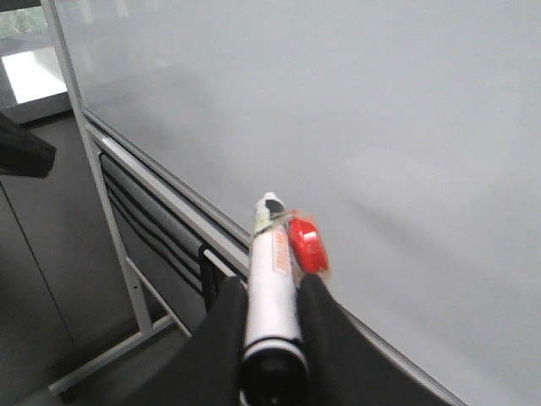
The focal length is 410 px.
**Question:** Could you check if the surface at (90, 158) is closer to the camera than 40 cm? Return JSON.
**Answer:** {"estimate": false}

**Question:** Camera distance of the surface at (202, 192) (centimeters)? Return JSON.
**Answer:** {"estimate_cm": 53.3}

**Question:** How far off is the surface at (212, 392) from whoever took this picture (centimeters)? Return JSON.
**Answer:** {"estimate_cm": 6.3}

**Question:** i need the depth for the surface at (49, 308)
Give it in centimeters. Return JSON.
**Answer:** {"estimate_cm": 103.2}

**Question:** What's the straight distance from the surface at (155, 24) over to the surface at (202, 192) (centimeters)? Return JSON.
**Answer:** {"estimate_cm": 20.2}

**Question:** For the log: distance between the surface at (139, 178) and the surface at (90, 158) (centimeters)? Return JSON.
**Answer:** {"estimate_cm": 25.6}

